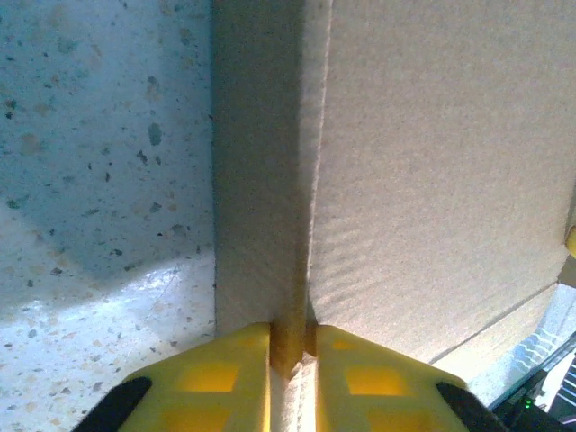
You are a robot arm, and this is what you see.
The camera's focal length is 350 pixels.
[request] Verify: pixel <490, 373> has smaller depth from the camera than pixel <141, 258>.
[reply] No.
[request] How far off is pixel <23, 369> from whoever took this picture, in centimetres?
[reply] 9.1 cm.
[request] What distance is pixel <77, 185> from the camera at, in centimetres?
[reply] 8.3 cm.
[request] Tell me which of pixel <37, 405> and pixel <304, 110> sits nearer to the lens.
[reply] Pixel <304, 110>.
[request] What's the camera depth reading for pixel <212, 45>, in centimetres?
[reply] 8.8 cm.
